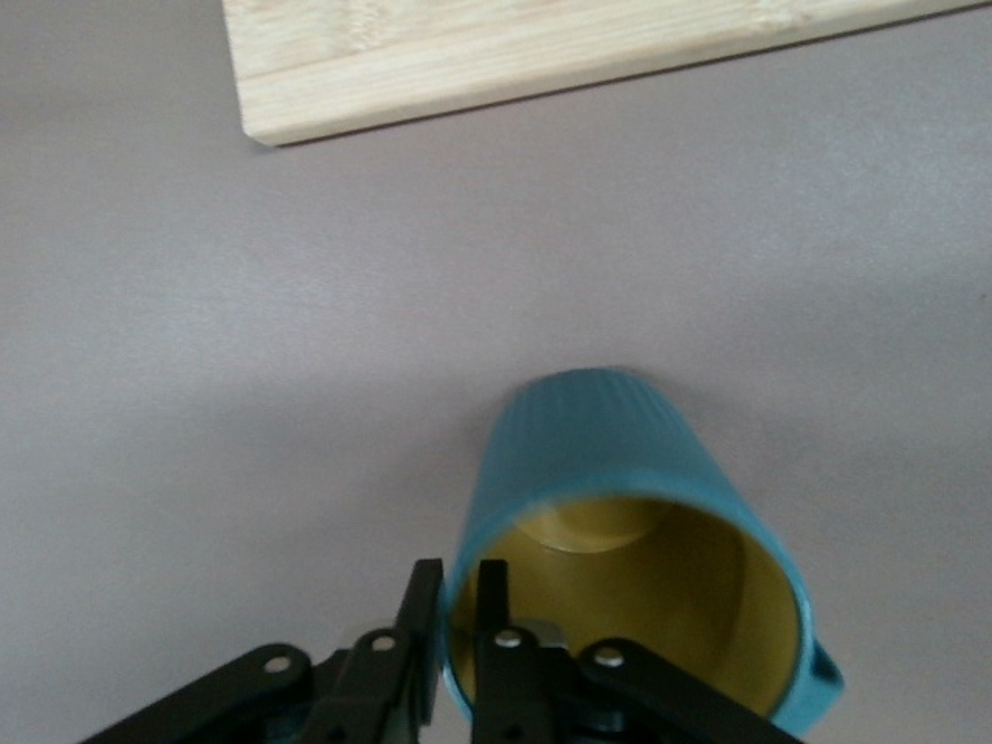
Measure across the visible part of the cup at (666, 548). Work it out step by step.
Physical span ≈ 8.0 cm
Edge pixels: (463, 534), (788, 557)
Apparent span = √((788 − 463)² + (557 − 534)²) = 326 px
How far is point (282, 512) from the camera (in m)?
0.272
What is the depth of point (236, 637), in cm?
28.5
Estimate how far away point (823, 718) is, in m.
0.238
